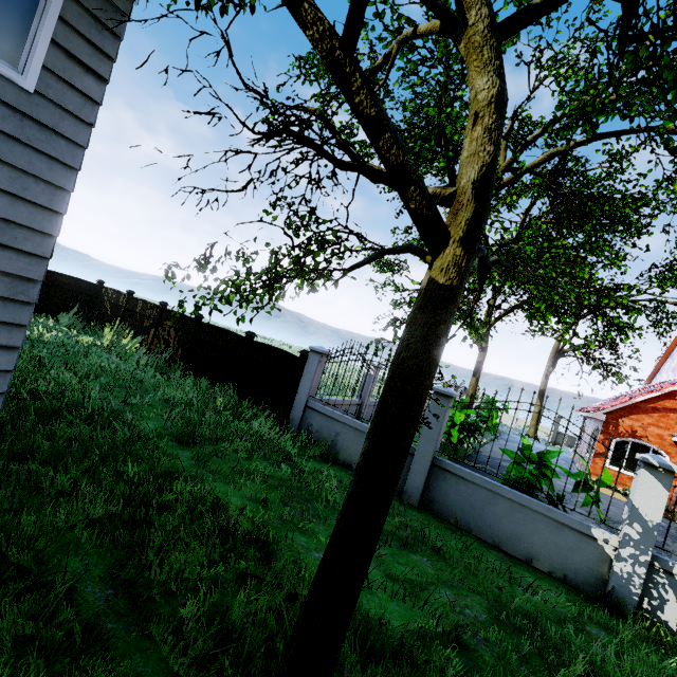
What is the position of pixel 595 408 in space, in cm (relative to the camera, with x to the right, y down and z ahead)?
(1267, 347, 1672)

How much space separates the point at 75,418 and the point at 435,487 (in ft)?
21.2

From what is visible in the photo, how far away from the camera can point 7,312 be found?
11.3 ft

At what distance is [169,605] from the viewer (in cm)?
269

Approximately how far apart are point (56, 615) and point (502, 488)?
618 centimetres

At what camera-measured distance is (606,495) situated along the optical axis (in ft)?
47.8

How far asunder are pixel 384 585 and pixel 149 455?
362 cm

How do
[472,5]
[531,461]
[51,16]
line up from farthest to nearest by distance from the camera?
[531,461], [51,16], [472,5]

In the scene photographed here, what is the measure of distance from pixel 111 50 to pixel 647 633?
967cm

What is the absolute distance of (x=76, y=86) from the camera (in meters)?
3.46

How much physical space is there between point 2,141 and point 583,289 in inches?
478

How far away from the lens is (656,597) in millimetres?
4871

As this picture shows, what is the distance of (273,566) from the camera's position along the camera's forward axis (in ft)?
11.5

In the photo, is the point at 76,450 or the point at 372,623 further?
the point at 76,450

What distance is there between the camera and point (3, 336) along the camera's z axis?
347 cm

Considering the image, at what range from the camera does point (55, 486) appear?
381 cm

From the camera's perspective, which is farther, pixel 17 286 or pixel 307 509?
pixel 307 509

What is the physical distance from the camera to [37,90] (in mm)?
3240

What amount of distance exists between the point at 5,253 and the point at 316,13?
144 inches

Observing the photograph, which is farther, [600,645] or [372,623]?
[600,645]

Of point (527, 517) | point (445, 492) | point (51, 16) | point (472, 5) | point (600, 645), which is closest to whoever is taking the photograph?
point (472, 5)

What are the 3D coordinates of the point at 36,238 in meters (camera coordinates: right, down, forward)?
(-3.12, -1.03, 3.50)

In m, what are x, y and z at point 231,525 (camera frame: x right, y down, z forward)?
(-1.29, 2.24, 4.07)
